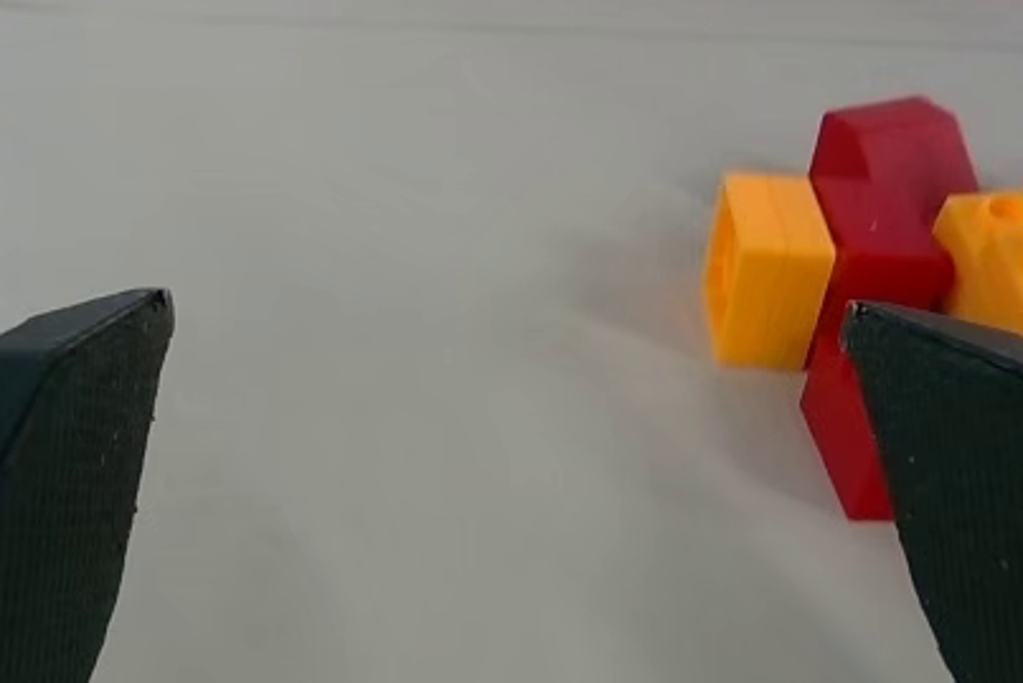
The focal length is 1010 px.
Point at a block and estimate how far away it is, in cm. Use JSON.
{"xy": [772, 255], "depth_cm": 20.1}
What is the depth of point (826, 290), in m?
0.203
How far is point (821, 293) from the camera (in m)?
0.203
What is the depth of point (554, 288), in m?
0.228
